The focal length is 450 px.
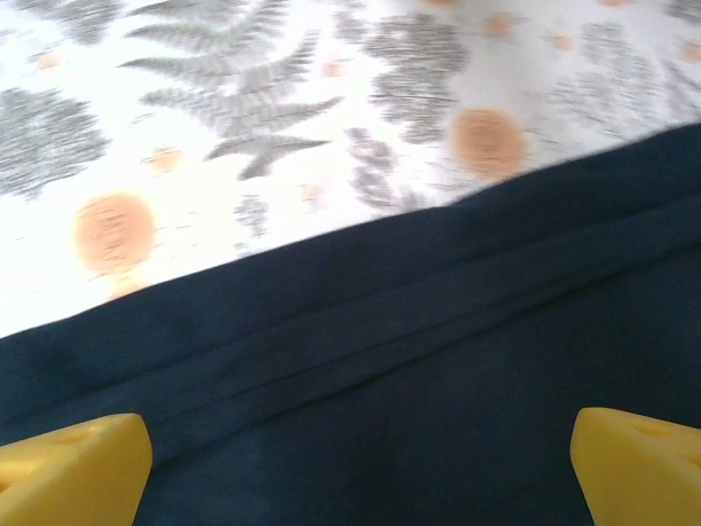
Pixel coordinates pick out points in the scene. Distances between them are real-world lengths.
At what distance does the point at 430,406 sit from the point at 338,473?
48 mm

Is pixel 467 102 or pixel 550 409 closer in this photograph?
pixel 550 409

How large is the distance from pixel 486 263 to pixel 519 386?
0.193ft

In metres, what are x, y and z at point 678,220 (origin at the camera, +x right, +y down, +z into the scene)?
(0.169, -0.022, 0.225)

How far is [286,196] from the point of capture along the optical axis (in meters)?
0.219

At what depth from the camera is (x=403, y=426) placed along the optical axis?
19.2 centimetres

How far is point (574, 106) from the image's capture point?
25.6 cm

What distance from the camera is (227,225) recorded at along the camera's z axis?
212mm

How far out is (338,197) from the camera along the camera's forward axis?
0.730 feet

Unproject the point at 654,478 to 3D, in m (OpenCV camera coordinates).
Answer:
(0.048, 0.034, 0.069)

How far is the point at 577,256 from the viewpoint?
0.217m

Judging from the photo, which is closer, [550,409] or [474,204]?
[550,409]

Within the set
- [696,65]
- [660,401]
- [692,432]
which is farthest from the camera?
[696,65]

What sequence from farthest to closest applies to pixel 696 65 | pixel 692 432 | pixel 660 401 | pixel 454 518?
pixel 696 65 → pixel 660 401 → pixel 454 518 → pixel 692 432

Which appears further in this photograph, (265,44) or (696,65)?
(696,65)

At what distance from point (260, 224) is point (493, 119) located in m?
0.140

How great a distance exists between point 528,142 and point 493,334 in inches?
4.40

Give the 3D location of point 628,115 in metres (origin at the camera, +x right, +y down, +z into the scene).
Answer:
(0.164, -0.087, 0.259)

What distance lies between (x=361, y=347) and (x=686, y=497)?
0.141m

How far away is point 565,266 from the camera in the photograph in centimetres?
21.6

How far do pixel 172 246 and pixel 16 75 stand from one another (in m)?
0.116

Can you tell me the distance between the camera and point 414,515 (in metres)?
0.183

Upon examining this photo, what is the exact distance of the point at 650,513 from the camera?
2.78 inches
